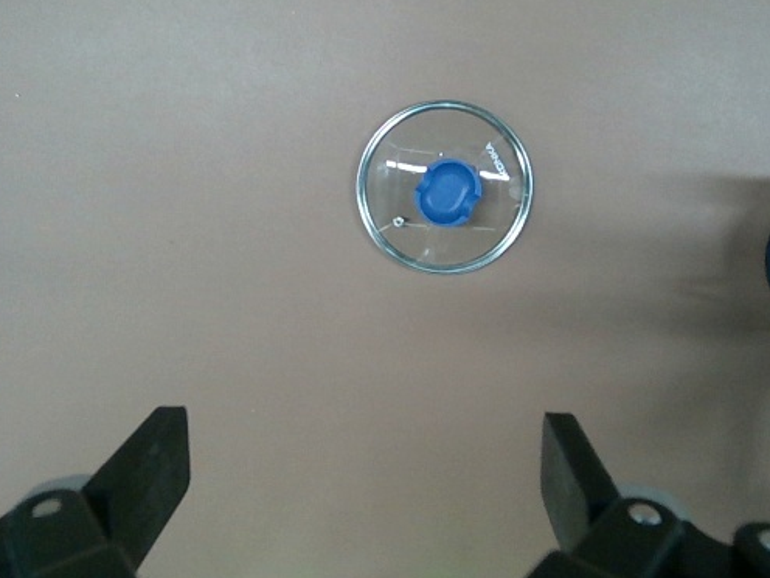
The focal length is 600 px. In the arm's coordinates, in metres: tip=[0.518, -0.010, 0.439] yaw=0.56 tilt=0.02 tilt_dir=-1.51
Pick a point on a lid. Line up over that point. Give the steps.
Lid: at (446, 181)
Spot straight below the gripper: (398, 235)
Offset right in the image ≈ 0.045 m
Offset up in the image ≈ 0.055 m
Image right, in the arm's axes = (cos(yaw), sin(yaw)) = (cos(0.56), sin(0.56)) = (0.847, 0.531)
Image up, in the arm's axes = (-sin(yaw), cos(yaw)) = (-0.531, 0.847)
Move = offset right · image right + offset up · image up = 0.045 · (0.847, 0.531) + 0.055 · (-0.531, 0.847) = (0.009, 0.070) m
Goal = tip + move = (0.518, -0.010) + (0.009, 0.070) = (0.527, 0.060) m
Length of the move = √(0.009² + 0.070²) = 0.071 m
Lined up before the move (within 0.02 m)? 0.071 ≥ 0.02, so no
